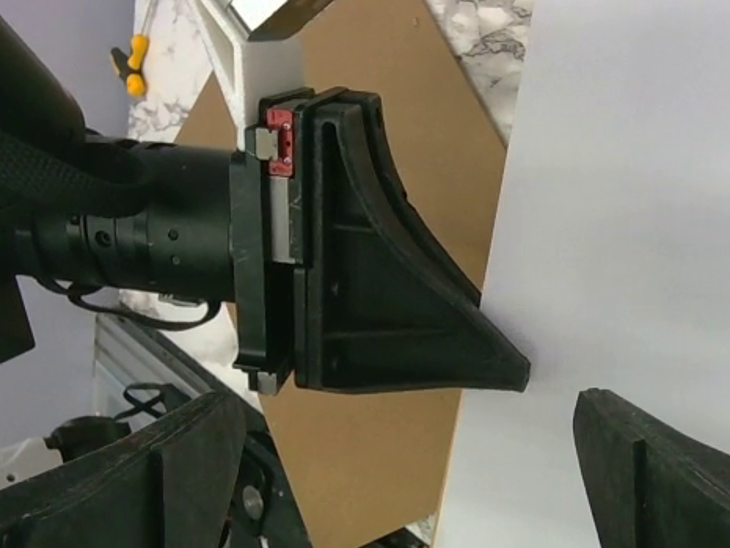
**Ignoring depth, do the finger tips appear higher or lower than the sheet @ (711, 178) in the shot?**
lower

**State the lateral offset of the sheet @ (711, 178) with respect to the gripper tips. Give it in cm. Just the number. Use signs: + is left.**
-10.5

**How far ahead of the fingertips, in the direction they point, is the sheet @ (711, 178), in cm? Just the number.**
9.6

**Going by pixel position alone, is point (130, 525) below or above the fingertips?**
below

